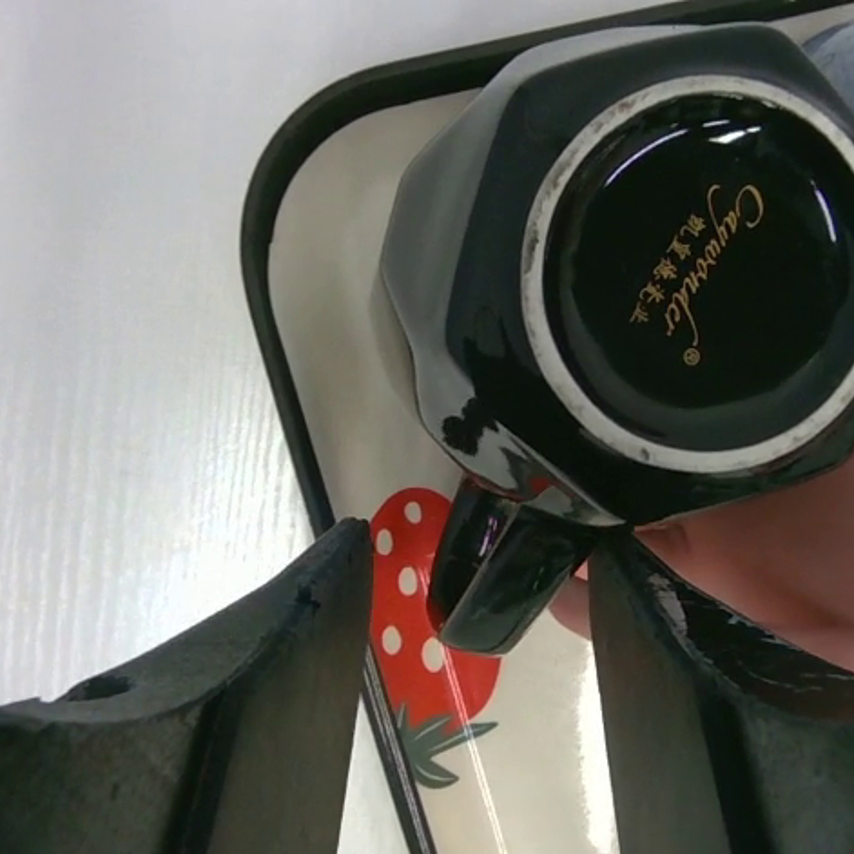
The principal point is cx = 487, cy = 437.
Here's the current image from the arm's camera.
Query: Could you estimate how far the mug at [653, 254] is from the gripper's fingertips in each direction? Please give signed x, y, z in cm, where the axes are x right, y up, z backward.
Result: 2.1, 3.9, 6.2
